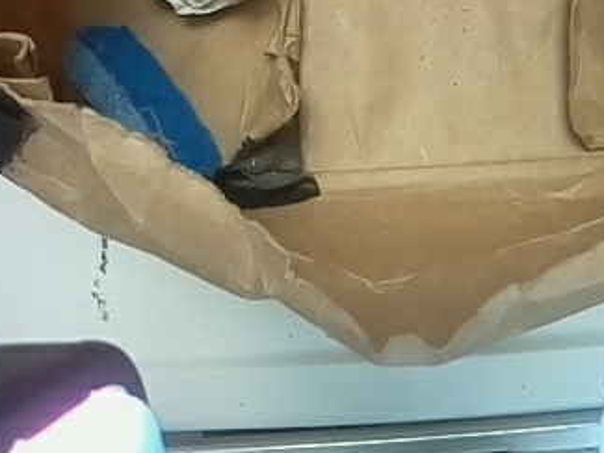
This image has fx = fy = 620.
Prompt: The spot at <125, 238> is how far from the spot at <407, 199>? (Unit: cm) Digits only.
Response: 12.2

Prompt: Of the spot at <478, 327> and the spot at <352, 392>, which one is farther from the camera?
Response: spot at <352, 392>

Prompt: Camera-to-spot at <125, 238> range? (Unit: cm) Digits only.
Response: 12.9

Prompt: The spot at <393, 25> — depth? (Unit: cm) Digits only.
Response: 22.4

